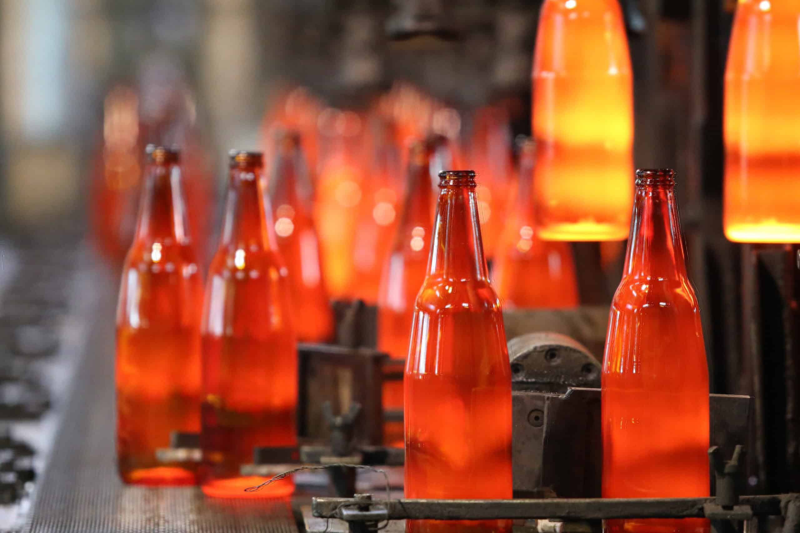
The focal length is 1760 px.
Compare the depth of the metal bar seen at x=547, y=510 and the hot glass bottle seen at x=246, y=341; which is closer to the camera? metal bar
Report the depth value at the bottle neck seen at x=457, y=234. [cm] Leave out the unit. 108.5
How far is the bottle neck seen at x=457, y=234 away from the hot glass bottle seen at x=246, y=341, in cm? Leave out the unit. 30.9
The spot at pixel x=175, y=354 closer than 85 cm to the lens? no
